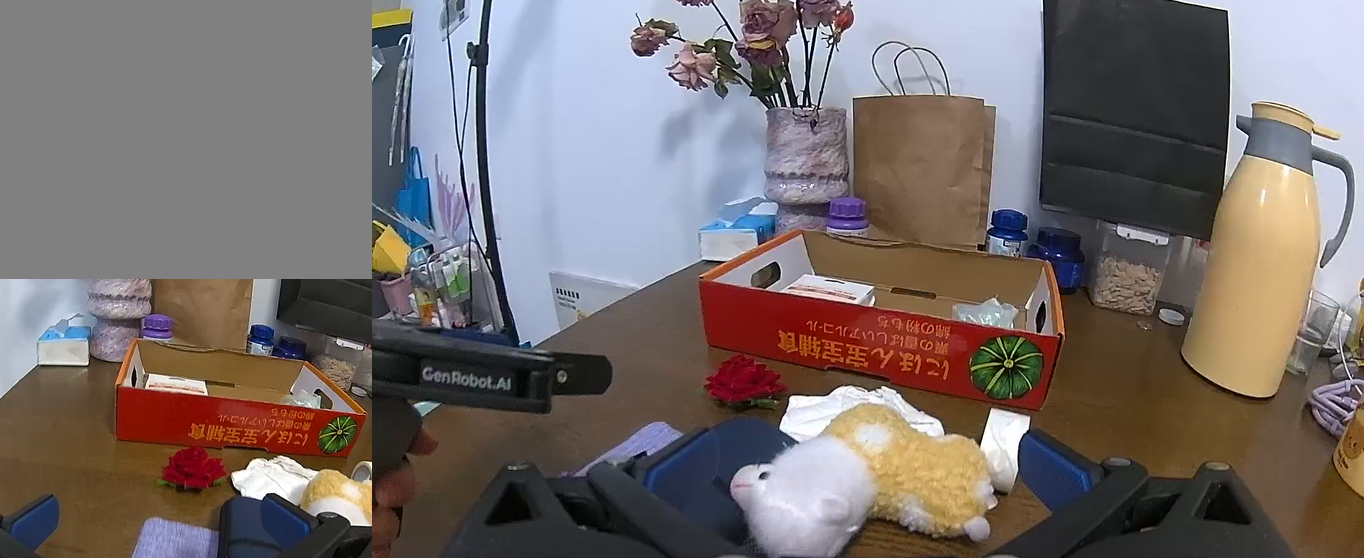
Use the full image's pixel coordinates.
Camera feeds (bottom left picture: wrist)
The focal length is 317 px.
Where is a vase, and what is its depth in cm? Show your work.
Location: (120, 301)
Opposite edges: (87, 301), (150, 304)
Apparent span = √((150 - 87)² + (304 - 301)²) = 63 px
True span ≈ 12.2 cm
Distance from the camera = focal length · true span / apparent span = 317 · 12.2 / 63 = 61.4 cm
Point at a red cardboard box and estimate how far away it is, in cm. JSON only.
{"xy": [230, 428], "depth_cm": 36.1}
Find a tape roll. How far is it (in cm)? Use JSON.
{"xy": [370, 475], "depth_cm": 27.7}
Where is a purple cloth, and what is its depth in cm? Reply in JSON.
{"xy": [175, 551], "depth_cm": 22.8}
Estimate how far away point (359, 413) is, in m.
0.365
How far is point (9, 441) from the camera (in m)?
0.347
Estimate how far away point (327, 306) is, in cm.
55.1
